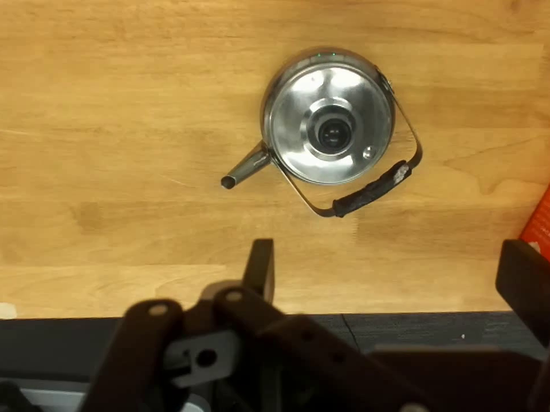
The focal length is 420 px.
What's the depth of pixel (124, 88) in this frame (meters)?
0.399
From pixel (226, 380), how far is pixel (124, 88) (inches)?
13.6
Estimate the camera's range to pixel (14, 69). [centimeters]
39.9
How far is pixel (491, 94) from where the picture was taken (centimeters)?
38.3
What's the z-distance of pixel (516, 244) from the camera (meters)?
0.144
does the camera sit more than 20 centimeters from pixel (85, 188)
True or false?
True.
